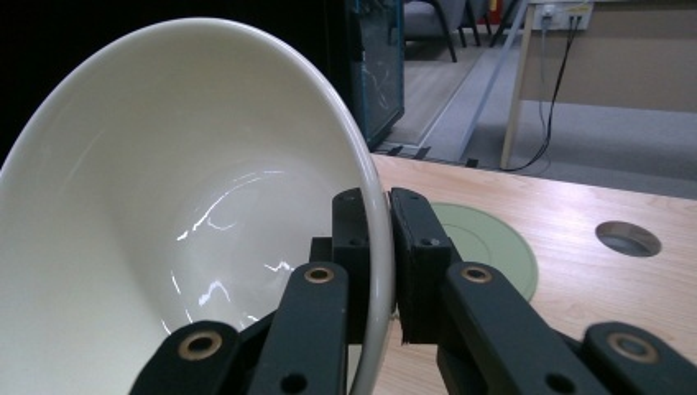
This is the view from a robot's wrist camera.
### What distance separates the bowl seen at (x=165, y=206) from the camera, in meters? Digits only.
0.171

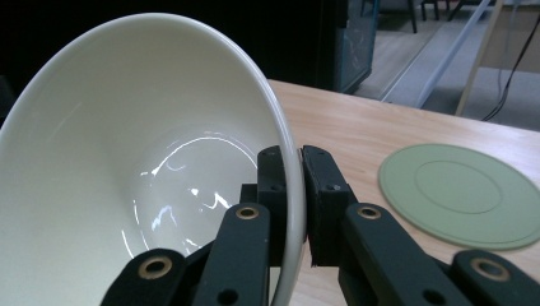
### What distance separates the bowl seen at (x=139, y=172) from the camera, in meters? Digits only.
0.172

